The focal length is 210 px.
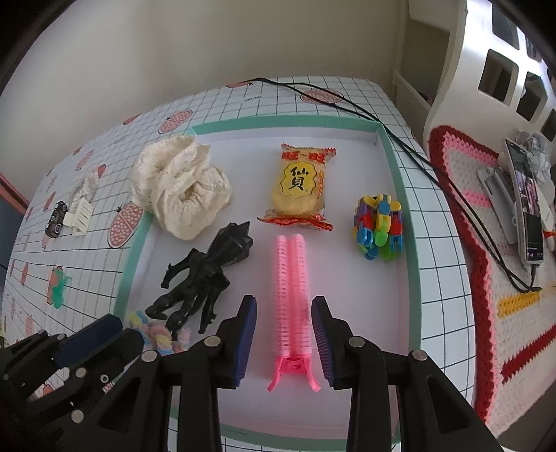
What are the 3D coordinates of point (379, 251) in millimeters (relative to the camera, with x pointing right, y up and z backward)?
(78, -5, -156)

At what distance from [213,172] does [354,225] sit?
0.134 m

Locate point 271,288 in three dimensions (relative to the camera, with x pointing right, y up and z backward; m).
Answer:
(-0.008, -0.033, -0.159)

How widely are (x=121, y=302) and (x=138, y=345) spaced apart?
7.4 centimetres

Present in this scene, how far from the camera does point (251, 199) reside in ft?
0.642

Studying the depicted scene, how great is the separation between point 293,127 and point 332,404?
27.0 centimetres

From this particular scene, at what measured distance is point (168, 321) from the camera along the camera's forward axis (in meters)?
0.134

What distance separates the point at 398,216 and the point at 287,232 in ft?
0.294

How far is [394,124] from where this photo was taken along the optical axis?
23.5 centimetres

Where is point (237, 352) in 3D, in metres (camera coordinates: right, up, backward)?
(-0.017, -0.041, -0.075)

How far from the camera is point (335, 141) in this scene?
0.218 meters

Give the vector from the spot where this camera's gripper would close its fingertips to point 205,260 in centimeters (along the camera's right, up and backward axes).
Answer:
(-5.6, 2.6, -1.8)

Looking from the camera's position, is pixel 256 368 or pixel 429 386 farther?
pixel 256 368

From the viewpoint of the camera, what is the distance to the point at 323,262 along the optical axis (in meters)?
0.164

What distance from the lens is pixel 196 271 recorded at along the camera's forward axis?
0.479 feet

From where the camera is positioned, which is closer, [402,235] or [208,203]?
[402,235]

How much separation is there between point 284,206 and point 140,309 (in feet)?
0.530

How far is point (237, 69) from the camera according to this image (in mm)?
367

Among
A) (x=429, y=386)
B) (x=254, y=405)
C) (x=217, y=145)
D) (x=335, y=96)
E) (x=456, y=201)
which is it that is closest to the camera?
(x=429, y=386)

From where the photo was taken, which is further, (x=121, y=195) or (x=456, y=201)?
(x=121, y=195)

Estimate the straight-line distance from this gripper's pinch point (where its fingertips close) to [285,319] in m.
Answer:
0.016

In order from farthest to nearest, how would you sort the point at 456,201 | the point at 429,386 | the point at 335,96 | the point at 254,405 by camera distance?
the point at 335,96 → the point at 456,201 → the point at 254,405 → the point at 429,386

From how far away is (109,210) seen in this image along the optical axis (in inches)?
9.12

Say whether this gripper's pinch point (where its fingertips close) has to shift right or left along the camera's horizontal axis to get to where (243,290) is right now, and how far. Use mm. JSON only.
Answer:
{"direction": "left", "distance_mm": 30}

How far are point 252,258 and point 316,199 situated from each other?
0.227ft

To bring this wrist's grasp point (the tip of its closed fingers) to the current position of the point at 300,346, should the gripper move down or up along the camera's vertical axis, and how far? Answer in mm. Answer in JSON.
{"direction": "down", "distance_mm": 23}

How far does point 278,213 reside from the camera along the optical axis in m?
0.163
